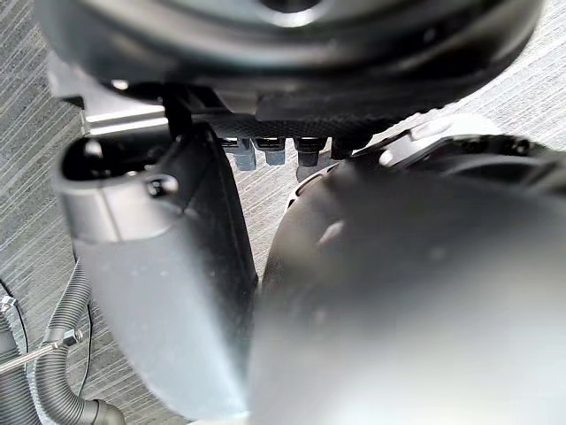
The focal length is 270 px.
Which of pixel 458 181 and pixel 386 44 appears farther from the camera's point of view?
pixel 458 181

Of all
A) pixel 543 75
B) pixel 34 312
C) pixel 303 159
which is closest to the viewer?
pixel 303 159

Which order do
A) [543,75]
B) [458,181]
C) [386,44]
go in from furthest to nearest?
[543,75] > [458,181] > [386,44]

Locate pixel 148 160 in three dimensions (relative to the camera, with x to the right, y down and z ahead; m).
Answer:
(-0.028, -0.011, 0.053)

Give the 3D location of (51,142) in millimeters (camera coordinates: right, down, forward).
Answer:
(-636, -195, 709)

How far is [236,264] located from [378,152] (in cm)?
10.4

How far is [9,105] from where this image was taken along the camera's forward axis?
699 millimetres

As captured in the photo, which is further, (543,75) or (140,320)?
(543,75)

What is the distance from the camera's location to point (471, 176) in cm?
7.3

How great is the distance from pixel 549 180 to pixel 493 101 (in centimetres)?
67.8

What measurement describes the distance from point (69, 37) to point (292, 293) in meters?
0.06

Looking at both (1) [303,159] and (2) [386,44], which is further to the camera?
(1) [303,159]

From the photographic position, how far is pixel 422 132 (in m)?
0.14

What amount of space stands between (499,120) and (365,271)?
0.72m

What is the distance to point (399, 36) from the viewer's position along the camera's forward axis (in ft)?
0.14

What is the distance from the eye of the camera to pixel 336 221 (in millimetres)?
76

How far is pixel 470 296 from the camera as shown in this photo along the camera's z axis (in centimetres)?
4.6

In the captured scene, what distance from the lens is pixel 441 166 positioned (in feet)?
0.30

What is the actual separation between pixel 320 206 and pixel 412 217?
1.24 inches

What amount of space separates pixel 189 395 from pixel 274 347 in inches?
0.94

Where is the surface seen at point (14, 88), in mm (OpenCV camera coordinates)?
(-728, -339, 687)

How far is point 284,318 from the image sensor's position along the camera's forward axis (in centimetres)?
6.0

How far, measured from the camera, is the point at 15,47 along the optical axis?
66.6cm
